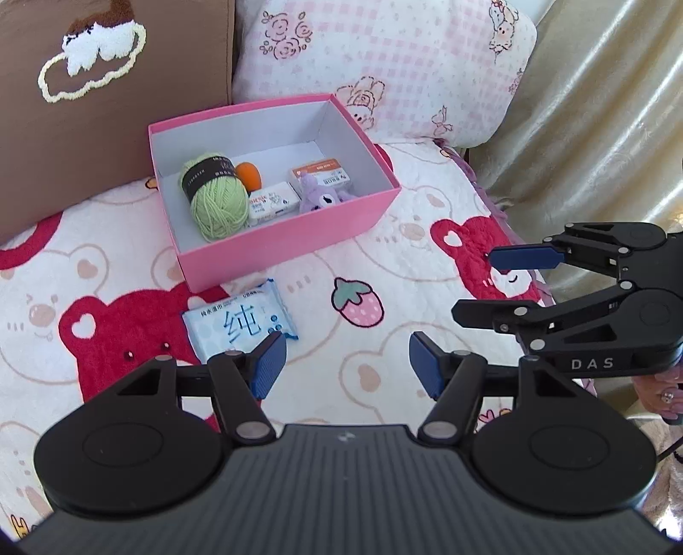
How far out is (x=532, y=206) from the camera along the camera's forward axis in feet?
2.617

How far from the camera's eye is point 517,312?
14.5 centimetres

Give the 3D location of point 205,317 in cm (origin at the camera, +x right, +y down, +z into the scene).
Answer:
(-16.4, 6.4, 34.7)

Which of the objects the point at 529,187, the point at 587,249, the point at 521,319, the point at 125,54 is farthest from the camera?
the point at 529,187

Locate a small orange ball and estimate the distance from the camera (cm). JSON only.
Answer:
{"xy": [249, 174], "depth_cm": 43.0}

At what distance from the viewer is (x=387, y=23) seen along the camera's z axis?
0.387 m

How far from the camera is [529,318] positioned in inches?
5.32

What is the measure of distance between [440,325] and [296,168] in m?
0.318

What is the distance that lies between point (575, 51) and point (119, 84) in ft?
3.159

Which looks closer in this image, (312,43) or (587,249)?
(587,249)

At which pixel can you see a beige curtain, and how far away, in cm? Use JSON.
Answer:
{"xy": [598, 128], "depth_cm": 56.4}

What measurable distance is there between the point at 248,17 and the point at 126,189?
1.021 feet

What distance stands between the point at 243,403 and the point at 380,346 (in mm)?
357

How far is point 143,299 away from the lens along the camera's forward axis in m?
0.340

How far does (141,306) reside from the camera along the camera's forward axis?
1.100 feet

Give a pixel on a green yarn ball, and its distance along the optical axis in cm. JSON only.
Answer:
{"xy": [216, 201], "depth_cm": 35.7}

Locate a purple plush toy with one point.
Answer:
[322, 199]

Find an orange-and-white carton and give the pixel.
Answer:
(322, 173)

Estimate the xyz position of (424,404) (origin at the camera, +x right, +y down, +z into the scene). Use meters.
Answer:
(0.106, 0.186, 0.382)

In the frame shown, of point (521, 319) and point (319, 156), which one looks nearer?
point (521, 319)

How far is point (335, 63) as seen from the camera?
0.417 metres

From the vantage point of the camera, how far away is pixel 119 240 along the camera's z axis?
35.8 cm

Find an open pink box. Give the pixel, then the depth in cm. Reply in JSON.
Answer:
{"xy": [295, 239], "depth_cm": 38.0}
